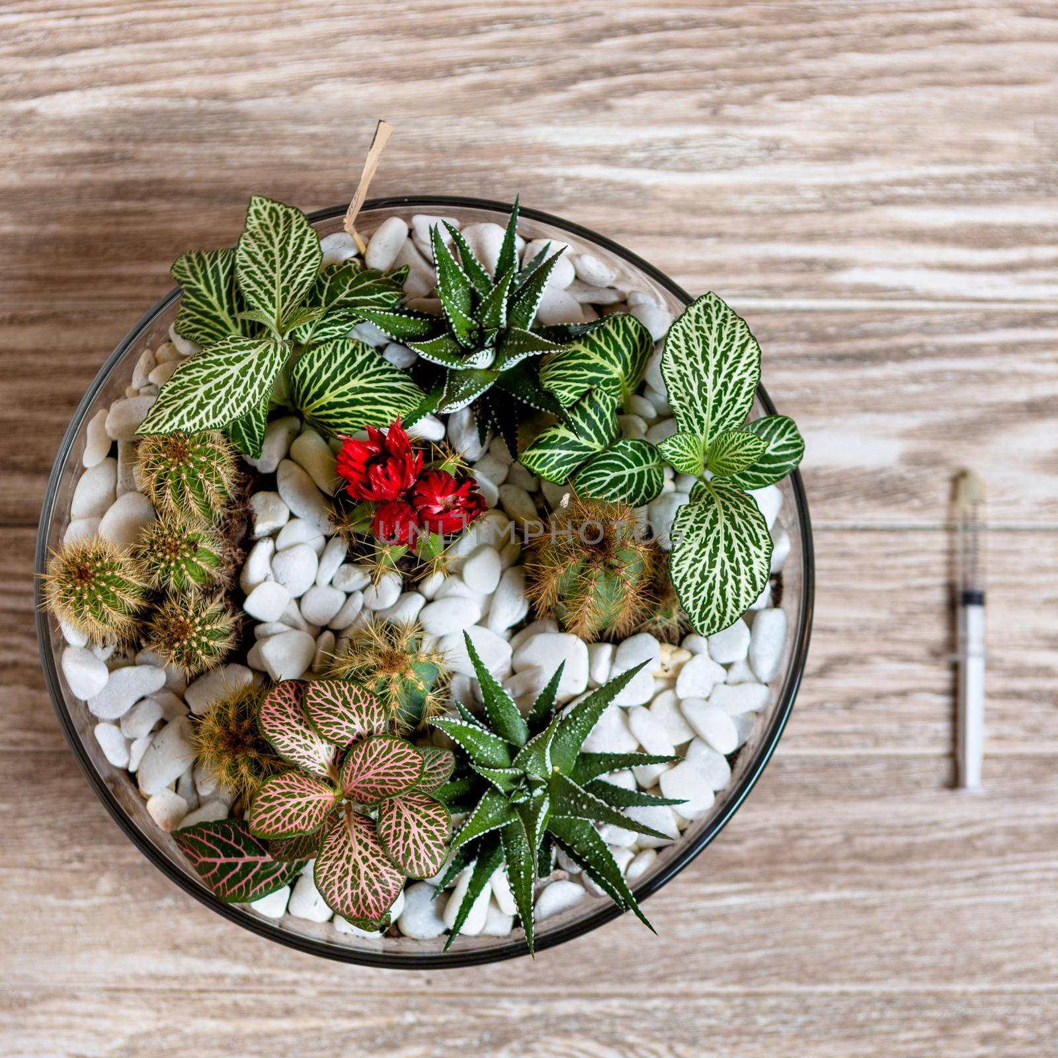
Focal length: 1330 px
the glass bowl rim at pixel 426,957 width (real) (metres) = 0.25
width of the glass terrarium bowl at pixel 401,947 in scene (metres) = 0.25
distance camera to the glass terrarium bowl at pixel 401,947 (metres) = 0.43
